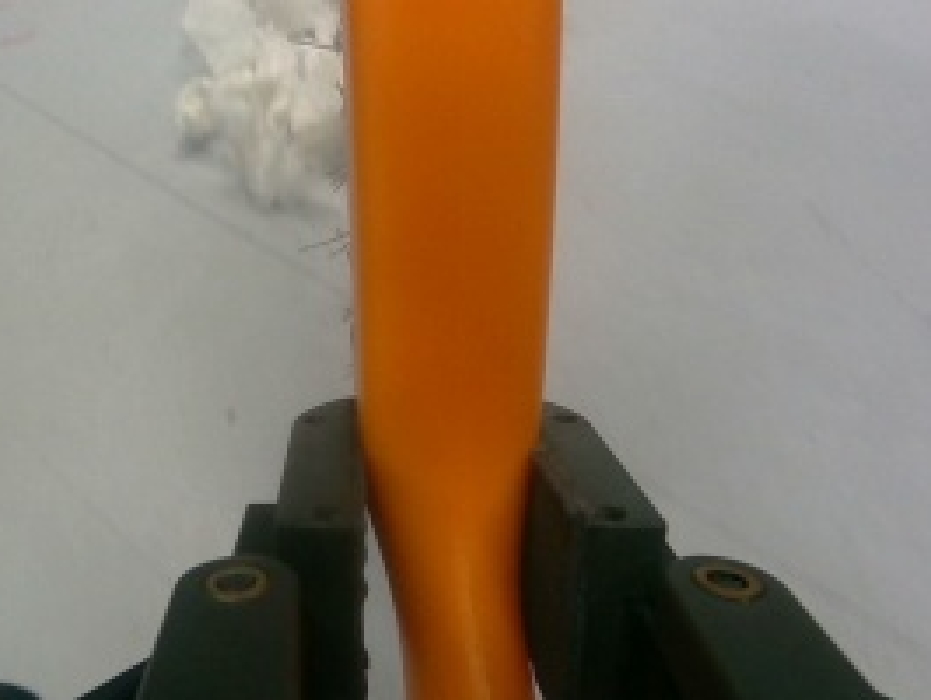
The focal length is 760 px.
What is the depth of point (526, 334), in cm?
8.8
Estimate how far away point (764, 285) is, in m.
0.190
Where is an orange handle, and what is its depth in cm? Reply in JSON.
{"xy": [453, 61], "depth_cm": 8.0}
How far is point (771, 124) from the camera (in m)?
0.205
